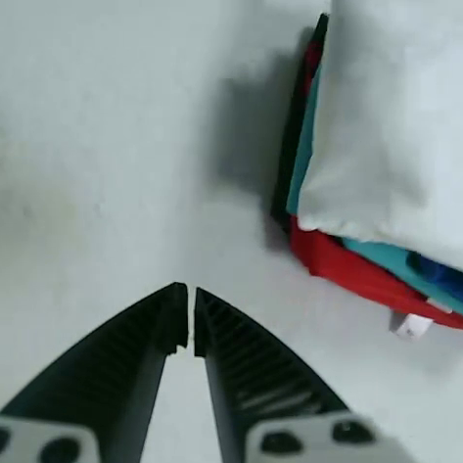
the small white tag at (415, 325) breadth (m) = 0.014
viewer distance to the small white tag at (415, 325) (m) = 0.252
